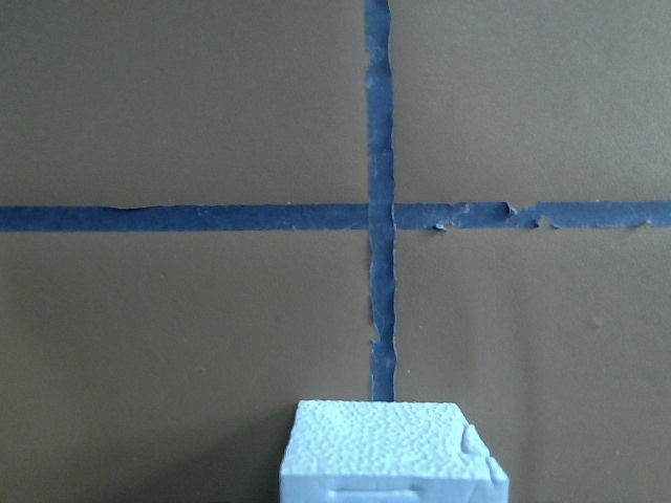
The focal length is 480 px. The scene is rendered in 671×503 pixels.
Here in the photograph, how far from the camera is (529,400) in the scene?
184mm

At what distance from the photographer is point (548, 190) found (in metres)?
0.18

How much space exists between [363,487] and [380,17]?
16.0 cm

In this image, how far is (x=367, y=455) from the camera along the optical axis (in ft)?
0.45

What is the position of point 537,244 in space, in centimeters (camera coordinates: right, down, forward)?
(7.6, -0.2, 18.3)

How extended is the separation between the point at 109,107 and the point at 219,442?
13.5 centimetres

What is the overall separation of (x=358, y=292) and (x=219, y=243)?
0.06 metres

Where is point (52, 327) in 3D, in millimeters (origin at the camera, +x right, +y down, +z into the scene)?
(-109, 30, 186)

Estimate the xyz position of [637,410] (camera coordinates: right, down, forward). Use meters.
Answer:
(0.115, 0.061, 0.183)

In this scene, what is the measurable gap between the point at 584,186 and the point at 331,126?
9.8 cm

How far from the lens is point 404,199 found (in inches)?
7.21

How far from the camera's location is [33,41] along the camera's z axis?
18.5 cm

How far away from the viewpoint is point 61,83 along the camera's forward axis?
0.18 metres

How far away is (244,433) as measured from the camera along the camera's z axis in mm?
185

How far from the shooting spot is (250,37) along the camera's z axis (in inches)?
7.22

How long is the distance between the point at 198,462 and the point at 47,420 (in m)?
0.06

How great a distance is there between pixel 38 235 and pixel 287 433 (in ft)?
0.40

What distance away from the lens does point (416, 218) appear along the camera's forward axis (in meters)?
0.18
